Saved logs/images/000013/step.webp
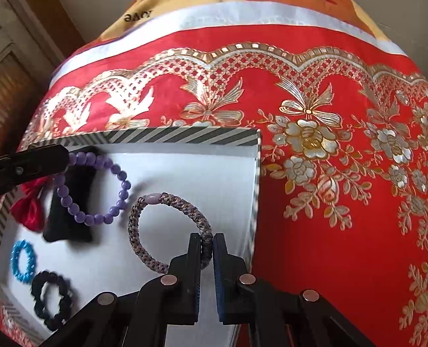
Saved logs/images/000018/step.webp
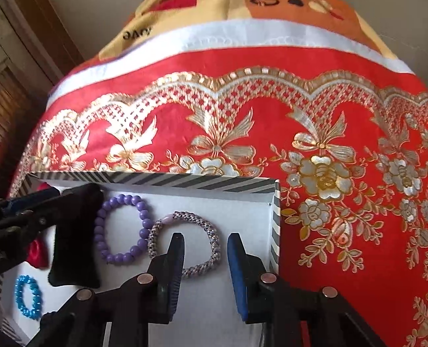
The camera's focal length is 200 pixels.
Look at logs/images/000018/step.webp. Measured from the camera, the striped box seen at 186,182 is 157mm away.
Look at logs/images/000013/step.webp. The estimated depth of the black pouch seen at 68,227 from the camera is 147mm.
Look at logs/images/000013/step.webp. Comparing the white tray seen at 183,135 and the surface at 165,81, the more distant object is the surface at 165,81.
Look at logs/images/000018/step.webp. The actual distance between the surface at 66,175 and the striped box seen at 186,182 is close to 147mm.
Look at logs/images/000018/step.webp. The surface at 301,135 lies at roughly 194mm from the camera.
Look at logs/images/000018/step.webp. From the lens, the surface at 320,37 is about 201mm away.
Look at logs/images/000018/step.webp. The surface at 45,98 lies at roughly 445mm from the camera.
